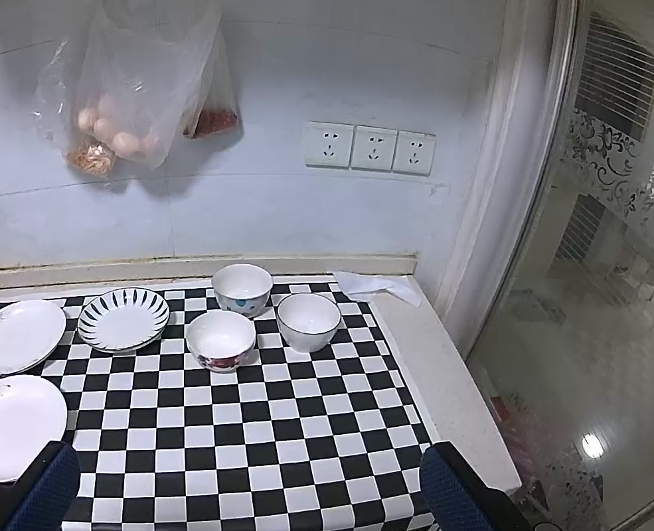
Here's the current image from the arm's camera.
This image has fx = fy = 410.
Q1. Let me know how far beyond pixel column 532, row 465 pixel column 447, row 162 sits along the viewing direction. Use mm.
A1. Approximately 207 mm.

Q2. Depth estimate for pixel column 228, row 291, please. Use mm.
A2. The camera is 818 mm from pixel column 228, row 291.

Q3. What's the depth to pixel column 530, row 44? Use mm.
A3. Somewhere near 616 mm.

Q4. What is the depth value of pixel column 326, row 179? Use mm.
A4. The depth is 844 mm.

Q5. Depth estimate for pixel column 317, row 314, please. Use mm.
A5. Its depth is about 789 mm.

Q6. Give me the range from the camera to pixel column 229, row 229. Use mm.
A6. I'd say 857 mm.

